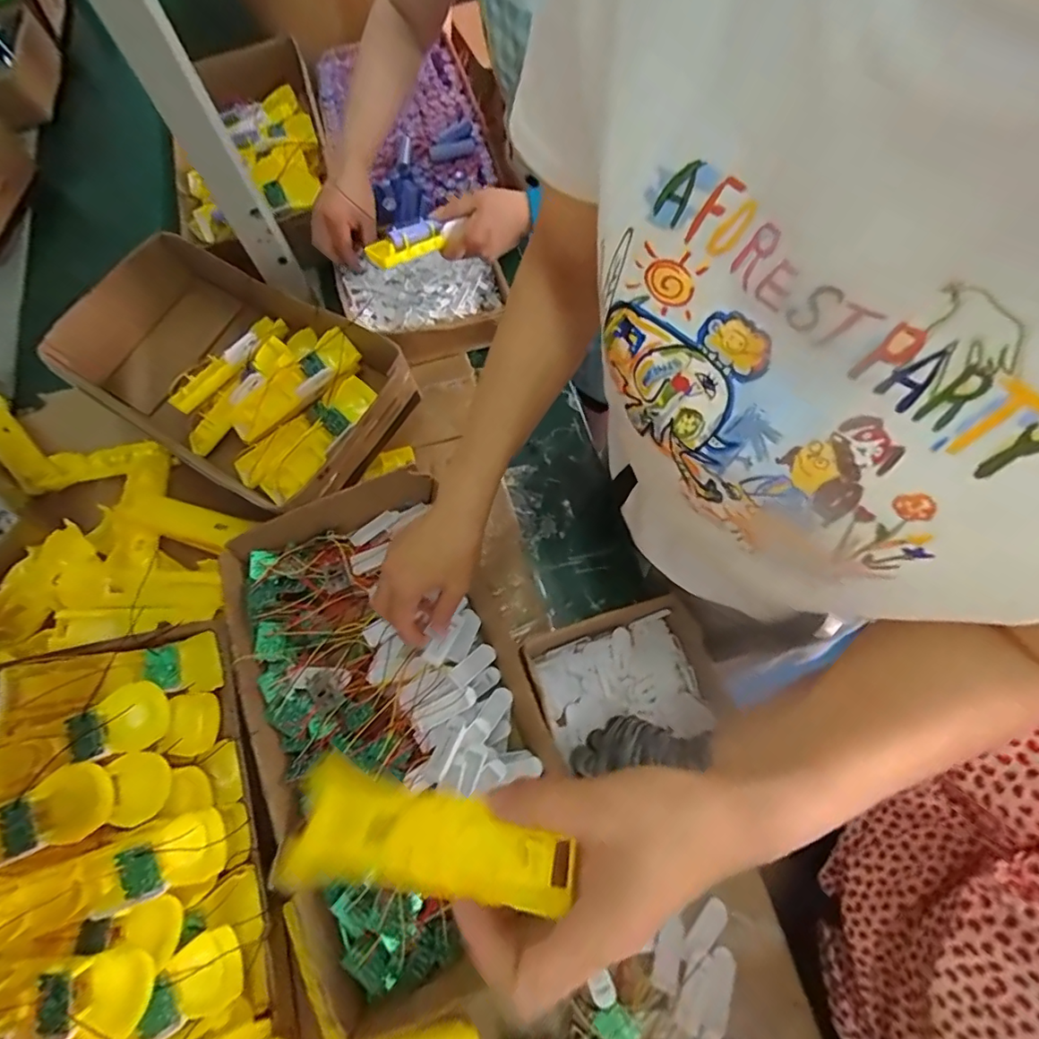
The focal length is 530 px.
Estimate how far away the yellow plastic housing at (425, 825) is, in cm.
28.7
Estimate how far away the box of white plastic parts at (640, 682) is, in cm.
52.6
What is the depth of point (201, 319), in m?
0.588
